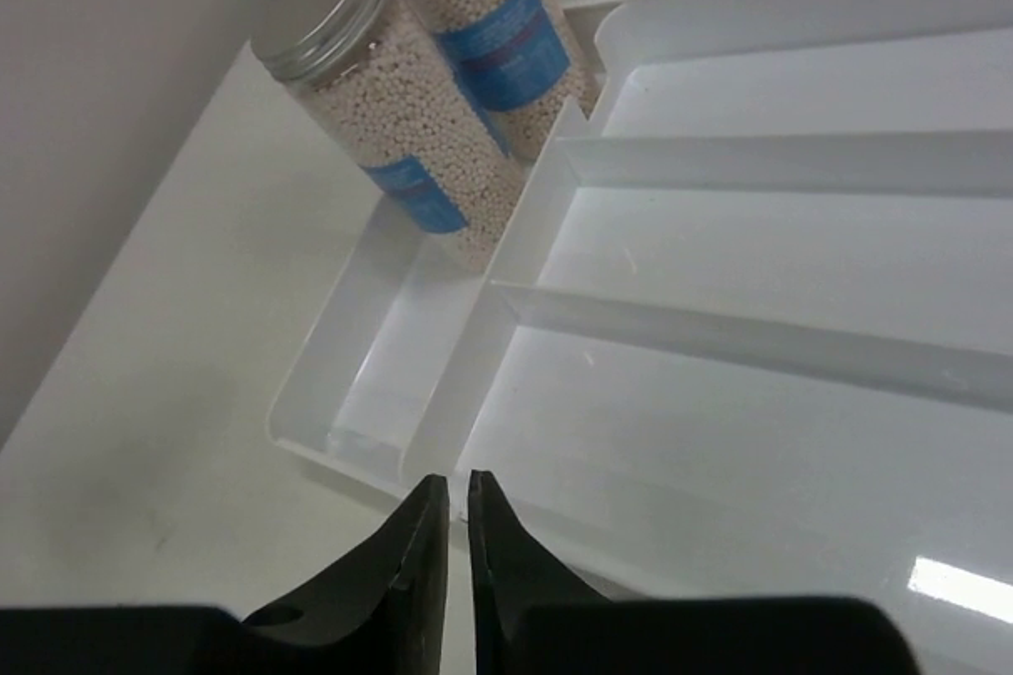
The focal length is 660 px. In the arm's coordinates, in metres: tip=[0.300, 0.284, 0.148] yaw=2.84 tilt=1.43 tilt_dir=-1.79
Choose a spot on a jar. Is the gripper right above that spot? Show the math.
Jar: at (356, 60)
Spot straight below the gripper: (639, 600)
Error right in the image: about -0.036 m
Error up in the image: about 0.172 m
Image right, in the arm's axes = (cos(yaw), sin(yaw)) = (cos(2.84), sin(2.84)) = (-0.955, 0.297)
Image up, in the arm's axes = (-sin(yaw), cos(yaw)) = (-0.297, -0.955)
Move = error right * image right + error up * image up = -0.036 * (-0.955, 0.297) + 0.172 * (-0.297, -0.955) = (-0.017, -0.175) m
Goal = tip + move = (0.300, 0.284) + (-0.017, -0.175) = (0.283, 0.109) m
Distance to move = sqrt((-0.017)^2 + (-0.175)^2) = 0.176 m
Lined up (within 0.02 m)? 0.176 >= 0.02, so no
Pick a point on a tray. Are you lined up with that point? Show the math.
Tray: at (724, 363)
Spot straight below the gripper: (639, 600)
Error right in the image: about 0.048 m
Error up in the image: about 0.084 m
Image right, in the arm's axes = (cos(yaw), sin(yaw)) = (cos(2.84), sin(2.84)) = (-0.955, 0.297)
Image up, in the arm's axes = (-sin(yaw), cos(yaw)) = (-0.297, -0.955)
Move = error right * image right + error up * image up = 0.048 * (-0.955, 0.297) + 0.084 * (-0.297, -0.955) = (-0.071, -0.066) m
Goal = tip + move = (0.300, 0.284) + (-0.071, -0.066) = (0.229, 0.218) m
Distance to move = sqrt((-0.071)^2 + (-0.066)^2) = 0.097 m
Lined up (within 0.02 m)? 0.097 >= 0.02, so no
